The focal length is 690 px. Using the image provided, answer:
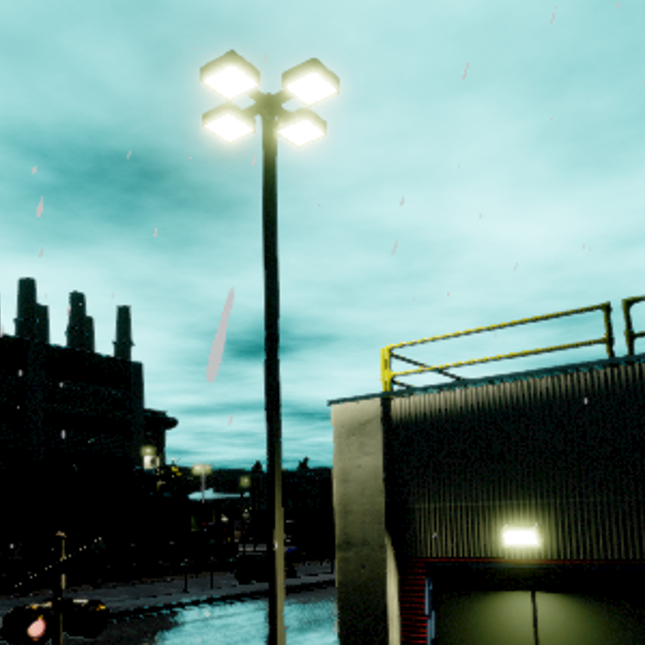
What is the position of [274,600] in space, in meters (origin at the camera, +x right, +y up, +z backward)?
(-0.72, -4.19, -9.75)

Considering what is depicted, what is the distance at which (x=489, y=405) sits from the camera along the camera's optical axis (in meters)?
9.53

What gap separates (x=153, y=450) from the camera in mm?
70570

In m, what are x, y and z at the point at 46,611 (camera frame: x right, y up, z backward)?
(-2.87, -3.03, -6.80)

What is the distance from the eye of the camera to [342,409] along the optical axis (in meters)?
10.7

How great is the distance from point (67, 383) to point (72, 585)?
16.1 meters

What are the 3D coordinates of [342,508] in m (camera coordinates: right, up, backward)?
(0.32, -2.93, -10.32)

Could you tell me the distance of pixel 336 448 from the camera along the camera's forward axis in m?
10.6

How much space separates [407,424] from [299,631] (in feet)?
40.6

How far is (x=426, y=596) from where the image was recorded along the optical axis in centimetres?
941

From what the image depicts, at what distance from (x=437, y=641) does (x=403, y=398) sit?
3.59m

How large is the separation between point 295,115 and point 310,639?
13570 mm

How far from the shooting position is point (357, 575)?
9.90 metres

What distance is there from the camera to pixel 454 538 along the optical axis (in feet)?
30.7

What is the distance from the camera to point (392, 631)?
9391 millimetres

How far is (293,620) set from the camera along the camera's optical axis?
71.7 feet

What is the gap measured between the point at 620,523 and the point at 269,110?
27.4ft

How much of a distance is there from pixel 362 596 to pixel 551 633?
276 cm
